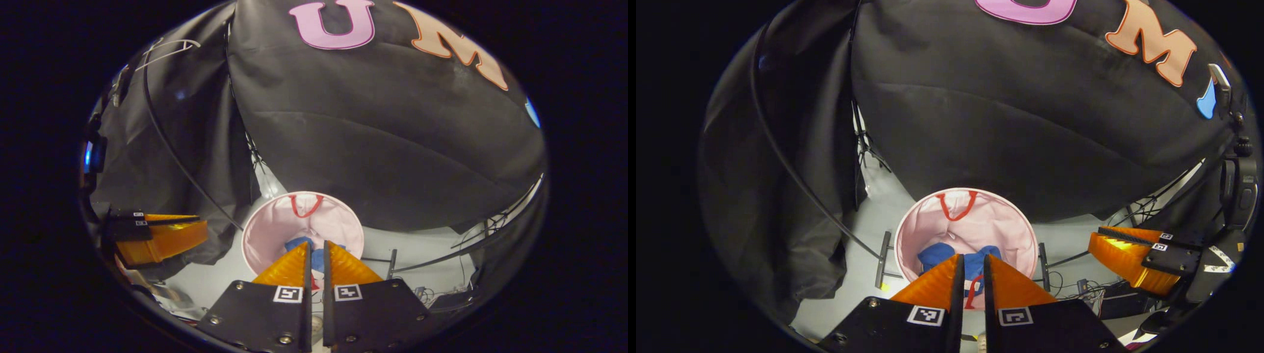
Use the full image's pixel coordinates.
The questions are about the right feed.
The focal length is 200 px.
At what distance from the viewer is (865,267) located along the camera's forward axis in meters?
0.837

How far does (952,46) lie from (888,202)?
0.948 meters

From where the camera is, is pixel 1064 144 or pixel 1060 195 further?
pixel 1060 195

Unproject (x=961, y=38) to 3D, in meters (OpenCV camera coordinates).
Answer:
(0.011, -0.405, 0.376)

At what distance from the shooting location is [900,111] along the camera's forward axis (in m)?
0.573

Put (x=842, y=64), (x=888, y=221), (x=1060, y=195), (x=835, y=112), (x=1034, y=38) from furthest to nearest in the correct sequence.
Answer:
(x=888, y=221) → (x=1060, y=195) → (x=835, y=112) → (x=842, y=64) → (x=1034, y=38)

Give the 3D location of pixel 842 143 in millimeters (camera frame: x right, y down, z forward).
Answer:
(-410, -137, 636)

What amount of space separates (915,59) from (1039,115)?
1.324 ft

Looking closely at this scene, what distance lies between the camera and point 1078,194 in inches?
24.08

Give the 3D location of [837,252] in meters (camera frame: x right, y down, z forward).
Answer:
(-0.617, 0.446, 0.821)

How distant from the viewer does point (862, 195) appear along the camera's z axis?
99.3 cm

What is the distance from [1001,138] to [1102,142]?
1.067ft

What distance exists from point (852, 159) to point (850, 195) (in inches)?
9.03

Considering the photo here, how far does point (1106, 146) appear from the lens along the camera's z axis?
0.446 meters

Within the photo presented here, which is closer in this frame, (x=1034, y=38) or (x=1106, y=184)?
(x=1034, y=38)

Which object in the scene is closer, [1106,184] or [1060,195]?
[1106,184]

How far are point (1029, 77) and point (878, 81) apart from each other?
0.447 metres

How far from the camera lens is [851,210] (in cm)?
98.1

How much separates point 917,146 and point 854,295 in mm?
930

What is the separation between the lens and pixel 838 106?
533 millimetres

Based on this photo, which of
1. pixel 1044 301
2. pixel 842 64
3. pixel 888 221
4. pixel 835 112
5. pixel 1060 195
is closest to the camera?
pixel 1044 301

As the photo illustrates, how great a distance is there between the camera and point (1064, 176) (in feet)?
1.893

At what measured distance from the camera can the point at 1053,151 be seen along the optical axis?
534 mm
